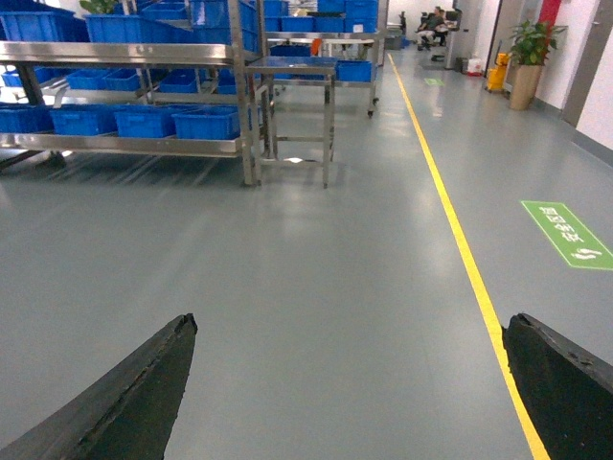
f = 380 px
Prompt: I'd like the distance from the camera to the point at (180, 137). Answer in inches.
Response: It's roughly 96.5 inches from the lens.

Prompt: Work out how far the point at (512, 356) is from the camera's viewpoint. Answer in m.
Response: It's roughly 0.098 metres from the lens.

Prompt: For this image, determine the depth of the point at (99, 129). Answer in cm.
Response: It's about 253.8 centimetres away.

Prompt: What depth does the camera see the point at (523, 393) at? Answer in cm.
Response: 9.3 centimetres or so.

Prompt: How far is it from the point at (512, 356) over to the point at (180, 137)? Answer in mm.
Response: 2605 millimetres

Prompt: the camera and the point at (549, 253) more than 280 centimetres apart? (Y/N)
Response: N.

